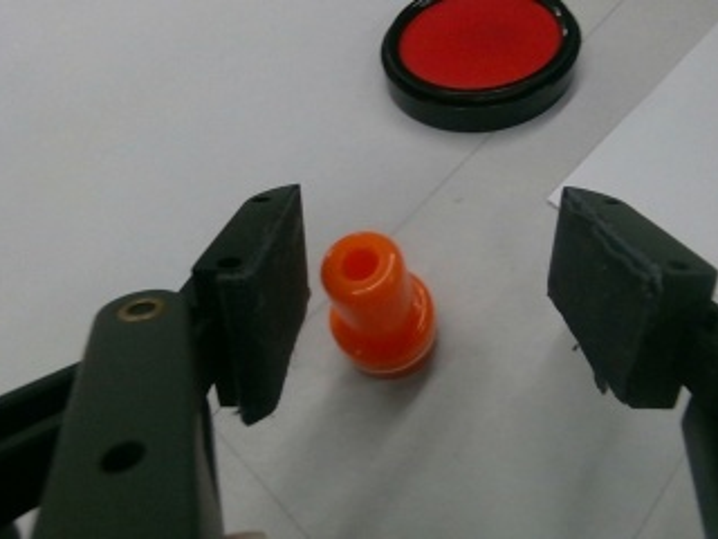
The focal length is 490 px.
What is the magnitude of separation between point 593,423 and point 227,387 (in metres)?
0.08

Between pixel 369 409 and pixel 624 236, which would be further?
pixel 369 409

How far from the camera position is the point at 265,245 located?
0.266ft

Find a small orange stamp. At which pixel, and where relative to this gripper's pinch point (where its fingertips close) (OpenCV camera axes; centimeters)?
[375, 302], offset (-1.0, 1.1, -0.8)

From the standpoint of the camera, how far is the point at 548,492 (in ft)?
0.34

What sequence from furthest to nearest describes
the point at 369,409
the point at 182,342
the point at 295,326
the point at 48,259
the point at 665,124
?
the point at 48,259 > the point at 665,124 > the point at 369,409 > the point at 295,326 > the point at 182,342

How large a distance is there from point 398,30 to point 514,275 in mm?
103

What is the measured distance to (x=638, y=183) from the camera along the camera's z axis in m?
0.14

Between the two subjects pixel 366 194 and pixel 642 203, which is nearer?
pixel 642 203

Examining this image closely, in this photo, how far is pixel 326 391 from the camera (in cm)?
12.5

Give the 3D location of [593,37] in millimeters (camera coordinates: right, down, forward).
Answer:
(86, -86, 172)

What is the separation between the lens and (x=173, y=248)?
0.527 feet

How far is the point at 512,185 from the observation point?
146mm

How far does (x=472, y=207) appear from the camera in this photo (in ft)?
0.48

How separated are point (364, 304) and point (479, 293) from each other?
44mm

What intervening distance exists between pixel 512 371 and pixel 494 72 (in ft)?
0.32

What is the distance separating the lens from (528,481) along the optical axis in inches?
4.11

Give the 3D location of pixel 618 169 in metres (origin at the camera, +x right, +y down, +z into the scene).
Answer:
(0.078, -0.030, 0.140)
